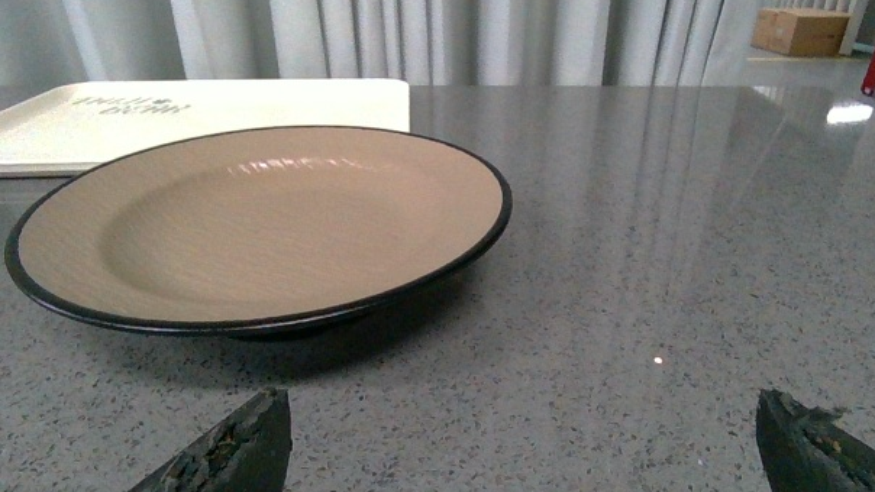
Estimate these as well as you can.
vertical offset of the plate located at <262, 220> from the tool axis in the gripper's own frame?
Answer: 6.3 cm down
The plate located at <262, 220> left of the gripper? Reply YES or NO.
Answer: YES
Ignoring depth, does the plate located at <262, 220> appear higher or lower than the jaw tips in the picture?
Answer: higher
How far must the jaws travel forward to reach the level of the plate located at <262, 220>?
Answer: about 21.7 cm
